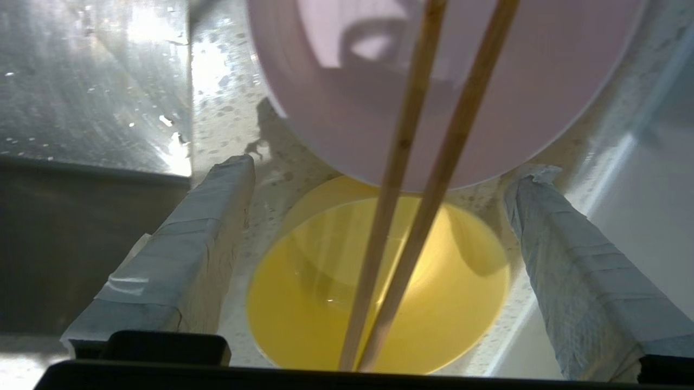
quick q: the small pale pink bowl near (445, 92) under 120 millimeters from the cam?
nope
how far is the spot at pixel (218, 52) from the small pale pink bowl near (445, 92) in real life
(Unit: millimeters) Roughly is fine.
97 millimeters
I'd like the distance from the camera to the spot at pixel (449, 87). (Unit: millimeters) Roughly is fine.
151 millimeters
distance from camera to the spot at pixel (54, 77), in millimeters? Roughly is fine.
332 millimeters
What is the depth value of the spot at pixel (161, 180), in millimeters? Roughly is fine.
386 millimeters
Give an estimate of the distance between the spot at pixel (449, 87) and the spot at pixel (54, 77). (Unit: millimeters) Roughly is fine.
380 millimeters
